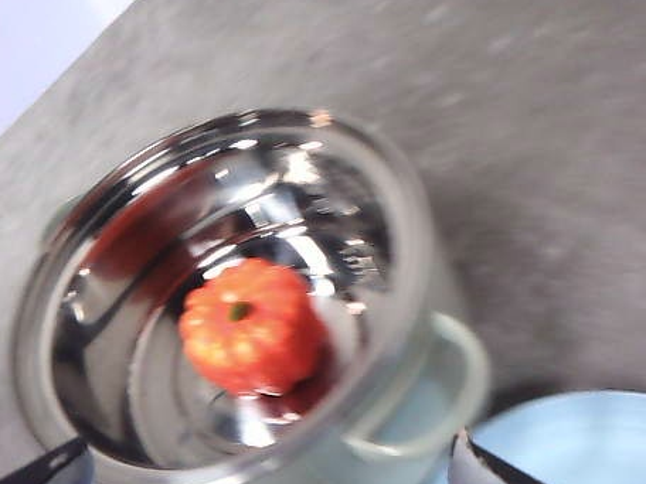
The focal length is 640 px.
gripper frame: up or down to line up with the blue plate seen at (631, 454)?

To aim directly at the blue plate seen at (631, 454), the end effector must shift, in its own frame, down.

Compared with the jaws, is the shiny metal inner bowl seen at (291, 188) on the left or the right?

For the shiny metal inner bowl seen at (291, 188), it's right.

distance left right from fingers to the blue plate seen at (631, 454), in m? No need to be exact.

Looks like 0.18 m right.

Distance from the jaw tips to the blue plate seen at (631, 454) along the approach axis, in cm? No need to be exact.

17 cm from the fingertips.

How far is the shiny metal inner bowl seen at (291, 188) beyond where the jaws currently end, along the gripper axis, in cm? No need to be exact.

27 cm.

